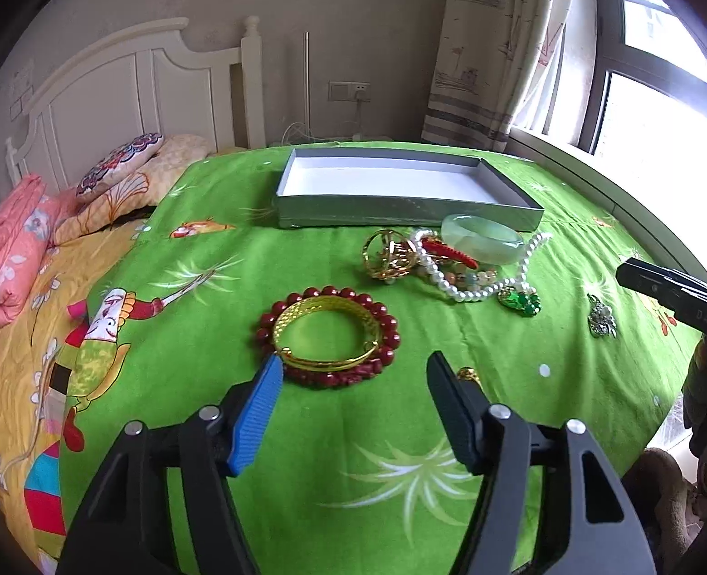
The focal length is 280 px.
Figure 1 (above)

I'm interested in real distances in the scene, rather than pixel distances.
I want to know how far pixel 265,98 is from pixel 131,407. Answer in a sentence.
The real-world distance between pixel 265,98 and pixel 131,407 is approximately 113.3 cm.
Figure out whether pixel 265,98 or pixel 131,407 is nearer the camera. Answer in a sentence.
Of pixel 131,407 and pixel 265,98, nearest the camera position is pixel 131,407.
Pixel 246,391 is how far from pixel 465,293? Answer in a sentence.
A string stretched from pixel 465,293 to pixel 246,391 would measure 16.6 cm.
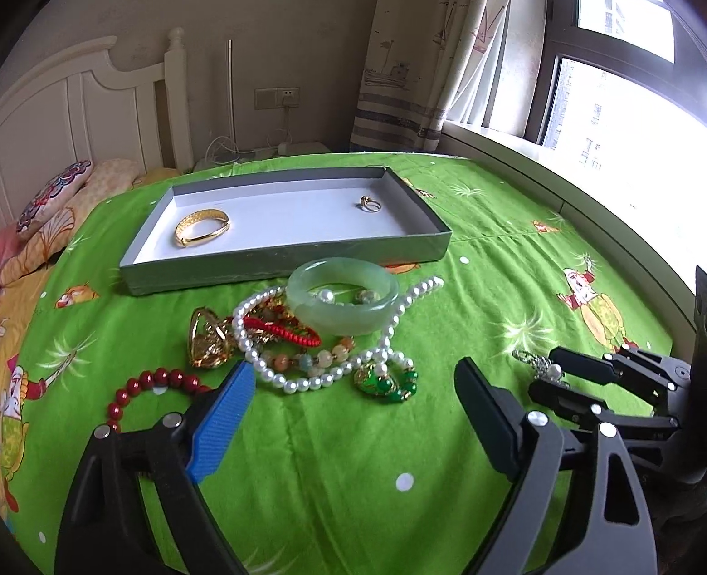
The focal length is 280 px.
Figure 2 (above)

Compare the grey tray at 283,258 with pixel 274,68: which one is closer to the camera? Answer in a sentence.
In the comparison between the grey tray at 283,258 and pixel 274,68, the closer to the camera is the grey tray at 283,258.
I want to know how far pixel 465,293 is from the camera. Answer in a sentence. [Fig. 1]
Seen from the camera, pixel 465,293 lies at a depth of 19.6 cm.
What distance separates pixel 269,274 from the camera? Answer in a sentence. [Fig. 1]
The z-distance from the camera to pixel 269,274 is 21.2 cm.
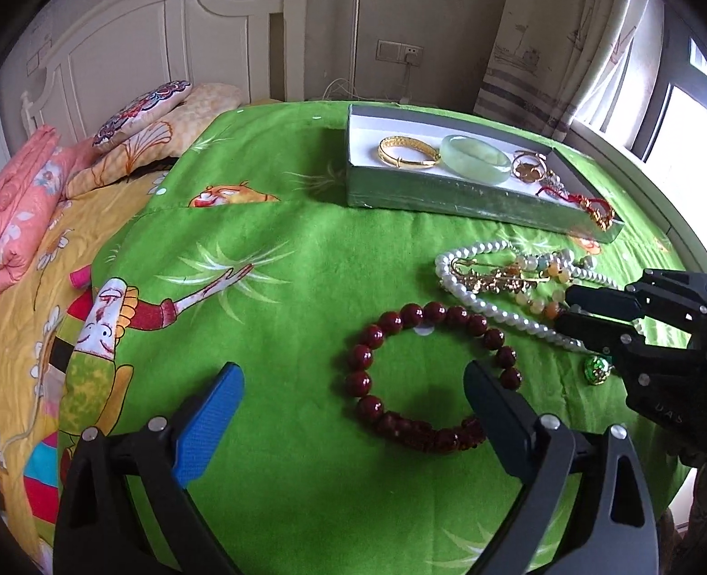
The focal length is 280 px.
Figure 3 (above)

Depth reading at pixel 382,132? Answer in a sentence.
Relative to the camera, pixel 382,132 sits at a depth of 28.1 cm.
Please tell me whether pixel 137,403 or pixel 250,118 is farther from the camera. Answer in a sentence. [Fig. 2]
Out of pixel 137,403 and pixel 250,118, the one further from the camera is pixel 250,118.
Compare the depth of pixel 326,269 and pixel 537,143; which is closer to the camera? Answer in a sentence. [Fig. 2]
Between pixel 537,143 and pixel 326,269, the nearer to the camera turns out to be pixel 326,269.
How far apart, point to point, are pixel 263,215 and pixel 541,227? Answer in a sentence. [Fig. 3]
The actual distance between pixel 263,215 and pixel 541,227 is close to 22.3 cm.
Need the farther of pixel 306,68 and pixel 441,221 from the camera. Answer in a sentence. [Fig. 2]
Between pixel 306,68 and pixel 441,221, the greater distance from the camera belongs to pixel 306,68.
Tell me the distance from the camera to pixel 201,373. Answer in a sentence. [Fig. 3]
The distance between the lens and pixel 201,373 is 11.2 cm.
